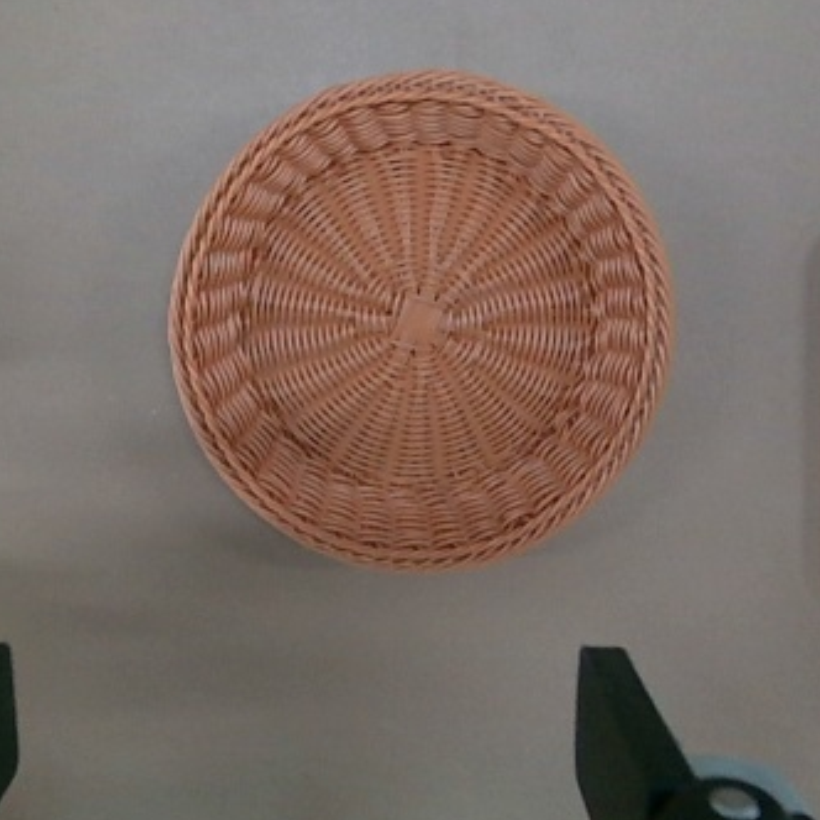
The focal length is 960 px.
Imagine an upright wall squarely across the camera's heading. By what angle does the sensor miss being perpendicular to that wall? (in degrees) About 12°.
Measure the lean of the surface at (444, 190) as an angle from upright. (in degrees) About 87°.
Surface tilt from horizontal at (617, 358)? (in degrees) About 55°.
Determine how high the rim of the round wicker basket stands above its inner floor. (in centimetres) About 4.7cm.
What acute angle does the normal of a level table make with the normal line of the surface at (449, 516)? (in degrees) About 48°.
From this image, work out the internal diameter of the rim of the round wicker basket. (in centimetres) About 27.6cm.
